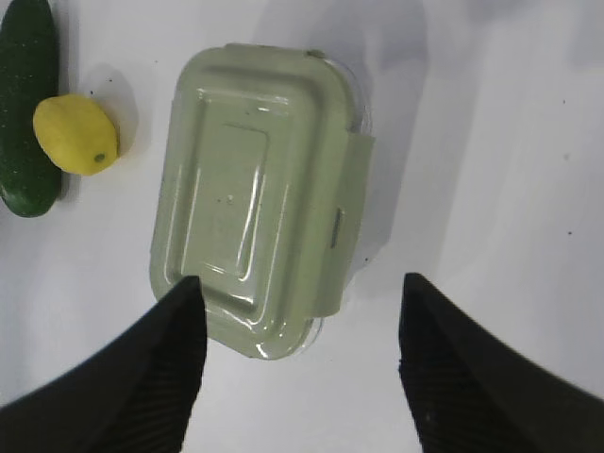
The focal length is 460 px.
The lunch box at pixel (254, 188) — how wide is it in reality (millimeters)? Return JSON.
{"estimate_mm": 104}

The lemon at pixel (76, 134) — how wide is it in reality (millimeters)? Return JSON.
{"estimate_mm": 48}

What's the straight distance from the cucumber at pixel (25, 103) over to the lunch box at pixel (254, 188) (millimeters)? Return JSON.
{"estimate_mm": 240}

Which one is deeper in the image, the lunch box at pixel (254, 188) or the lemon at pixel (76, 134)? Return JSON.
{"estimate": "lemon"}

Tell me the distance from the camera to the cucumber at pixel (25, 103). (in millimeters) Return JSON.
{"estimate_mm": 346}

